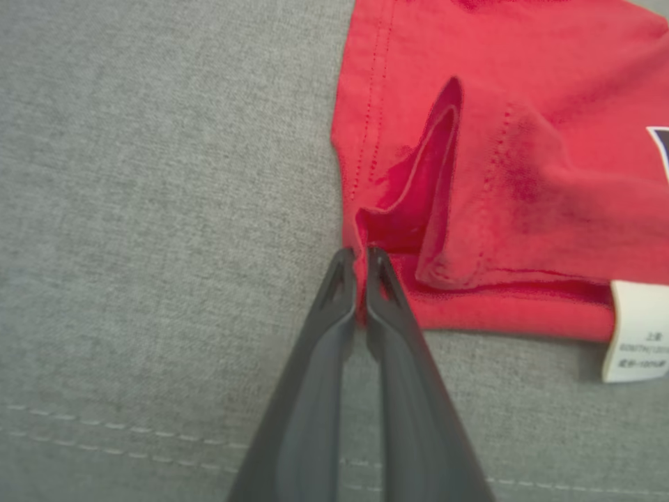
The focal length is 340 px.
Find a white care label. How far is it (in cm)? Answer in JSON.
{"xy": [645, 330], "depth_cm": 9.8}
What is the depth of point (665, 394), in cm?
10.5
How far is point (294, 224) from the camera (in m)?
0.10
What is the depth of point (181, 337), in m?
0.09
